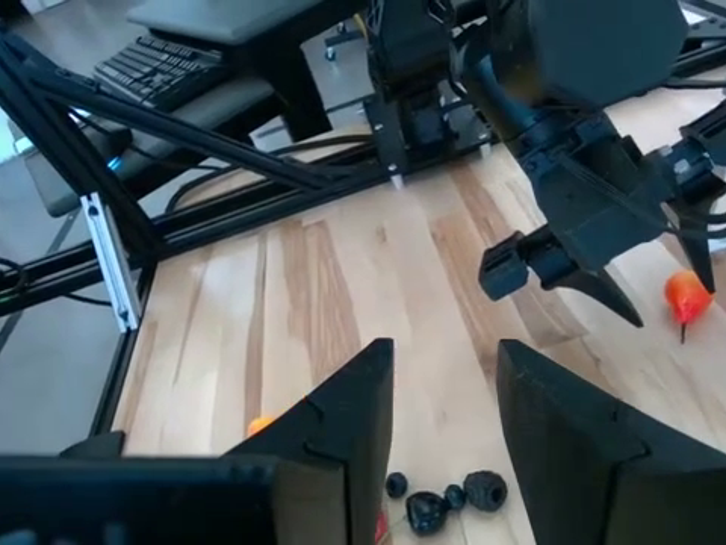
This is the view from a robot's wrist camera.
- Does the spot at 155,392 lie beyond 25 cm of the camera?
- Yes
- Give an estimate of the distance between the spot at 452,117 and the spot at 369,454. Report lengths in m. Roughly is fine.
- The distance is about 0.55 m.
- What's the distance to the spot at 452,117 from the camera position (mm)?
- That's 570 mm.
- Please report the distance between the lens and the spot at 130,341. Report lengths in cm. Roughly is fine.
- Looks like 52 cm.
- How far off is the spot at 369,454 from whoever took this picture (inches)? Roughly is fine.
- 3 in or so.
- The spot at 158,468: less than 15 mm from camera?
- No
